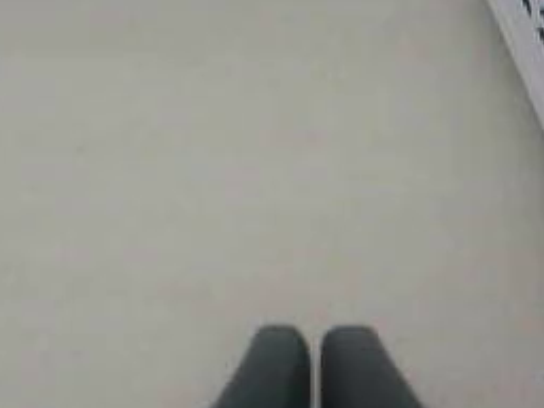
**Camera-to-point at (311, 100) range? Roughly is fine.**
57 cm

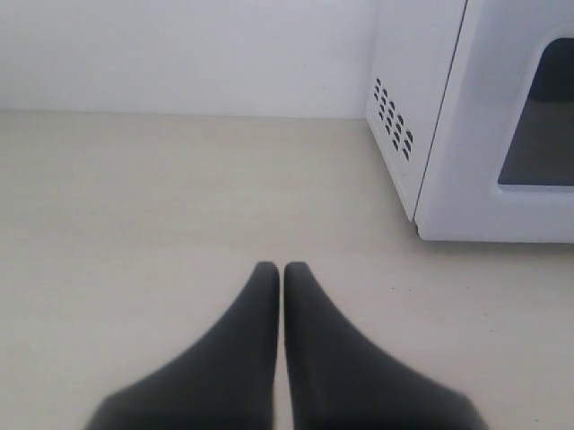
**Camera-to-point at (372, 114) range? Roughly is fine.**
62 cm

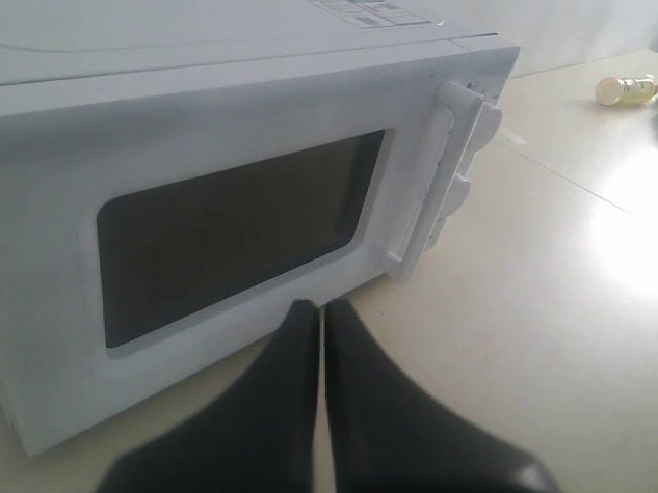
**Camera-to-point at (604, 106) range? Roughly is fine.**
115 cm

